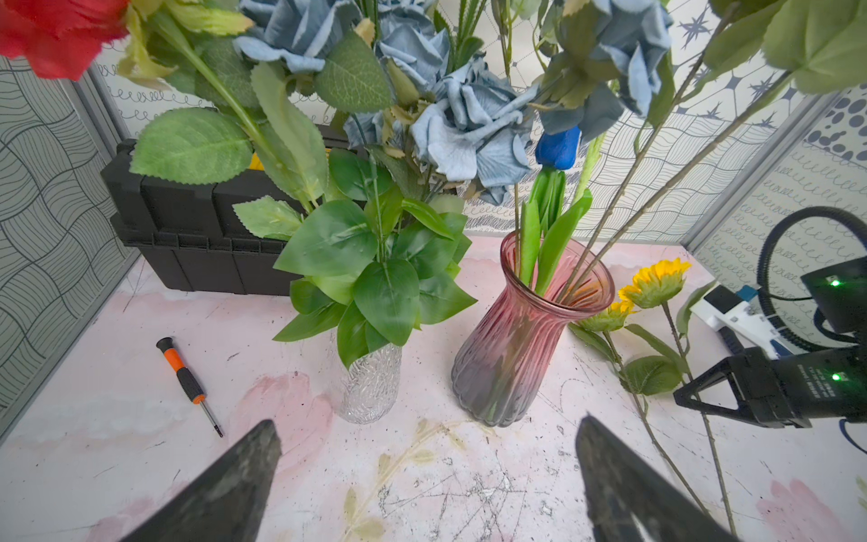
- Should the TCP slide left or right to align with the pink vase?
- Should be right.
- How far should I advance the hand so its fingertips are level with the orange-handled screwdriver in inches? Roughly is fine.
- Around 7 inches forward.
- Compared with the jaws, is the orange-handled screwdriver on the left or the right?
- Easy: left.
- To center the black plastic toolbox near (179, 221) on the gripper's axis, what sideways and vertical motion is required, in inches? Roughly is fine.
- It's 11 inches to the left and 1 inch down.
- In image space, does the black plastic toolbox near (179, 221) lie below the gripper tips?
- No.
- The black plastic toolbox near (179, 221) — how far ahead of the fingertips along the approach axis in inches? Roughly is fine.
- Still 11 inches.
